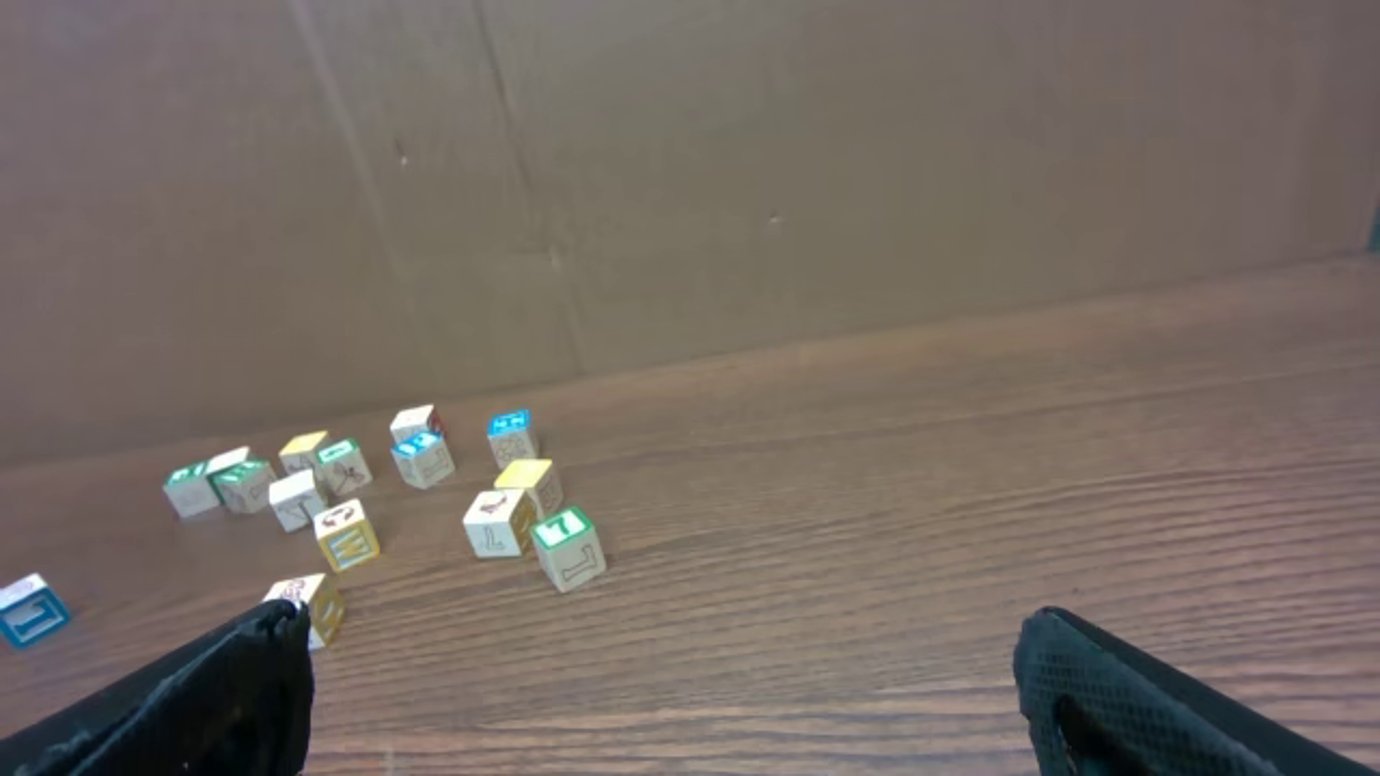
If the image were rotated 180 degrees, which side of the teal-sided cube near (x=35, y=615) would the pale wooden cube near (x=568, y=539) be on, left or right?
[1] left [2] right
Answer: 1
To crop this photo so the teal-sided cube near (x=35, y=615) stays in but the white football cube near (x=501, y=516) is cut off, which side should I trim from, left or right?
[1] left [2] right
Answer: 2
